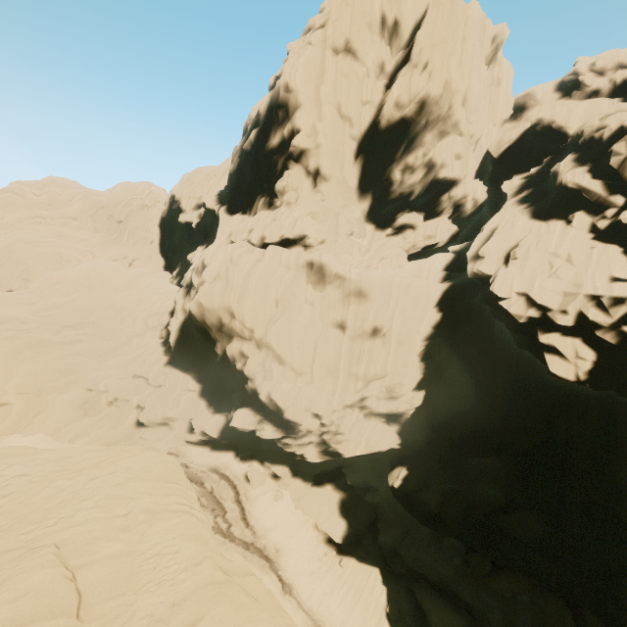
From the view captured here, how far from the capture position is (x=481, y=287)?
20281mm

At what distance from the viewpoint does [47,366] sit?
86.9ft

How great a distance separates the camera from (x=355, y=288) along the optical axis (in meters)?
22.4

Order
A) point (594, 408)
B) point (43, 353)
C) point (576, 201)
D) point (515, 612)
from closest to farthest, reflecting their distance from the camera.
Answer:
point (594, 408)
point (515, 612)
point (576, 201)
point (43, 353)

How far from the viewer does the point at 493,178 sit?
3625 centimetres

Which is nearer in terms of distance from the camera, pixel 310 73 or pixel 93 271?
pixel 310 73

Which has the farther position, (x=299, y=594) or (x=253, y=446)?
(x=253, y=446)

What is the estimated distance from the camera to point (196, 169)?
45156 millimetres

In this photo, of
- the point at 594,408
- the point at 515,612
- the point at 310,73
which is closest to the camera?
the point at 594,408

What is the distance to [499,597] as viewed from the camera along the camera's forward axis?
18.1 meters

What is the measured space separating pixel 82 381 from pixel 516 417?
3272cm

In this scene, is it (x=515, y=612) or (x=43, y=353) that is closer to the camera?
(x=515, y=612)

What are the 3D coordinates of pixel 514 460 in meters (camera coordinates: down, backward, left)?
(8.24, -17.52, -11.25)

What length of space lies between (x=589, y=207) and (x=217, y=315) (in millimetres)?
25701

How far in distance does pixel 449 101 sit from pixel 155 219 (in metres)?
42.3

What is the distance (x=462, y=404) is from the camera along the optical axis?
19.3 m

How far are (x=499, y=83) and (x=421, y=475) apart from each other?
136 feet

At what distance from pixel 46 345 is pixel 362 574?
30.6 meters

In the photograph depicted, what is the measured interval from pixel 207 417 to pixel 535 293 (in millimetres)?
25183

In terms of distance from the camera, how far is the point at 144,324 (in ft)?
108

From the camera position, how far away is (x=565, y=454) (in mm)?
15625

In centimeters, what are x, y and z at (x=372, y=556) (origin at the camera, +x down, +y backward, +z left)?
(1619, -2084, -394)

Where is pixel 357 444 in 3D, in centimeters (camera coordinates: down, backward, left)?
(903, -2166, -301)
